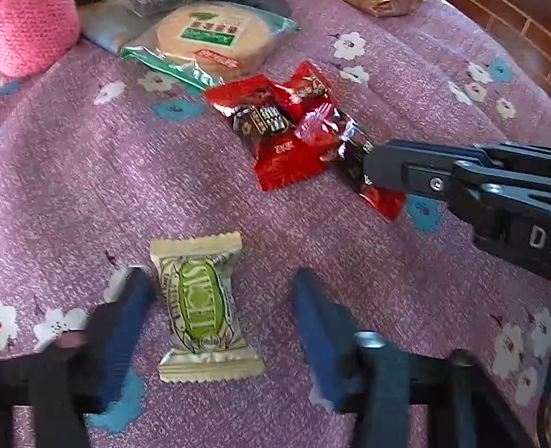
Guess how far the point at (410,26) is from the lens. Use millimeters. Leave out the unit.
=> 236
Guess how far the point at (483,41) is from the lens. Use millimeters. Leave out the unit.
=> 236
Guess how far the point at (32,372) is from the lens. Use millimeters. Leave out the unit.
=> 61
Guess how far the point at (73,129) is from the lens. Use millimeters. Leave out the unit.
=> 147
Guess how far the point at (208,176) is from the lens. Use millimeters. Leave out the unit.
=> 145
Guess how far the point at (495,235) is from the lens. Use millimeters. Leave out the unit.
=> 86
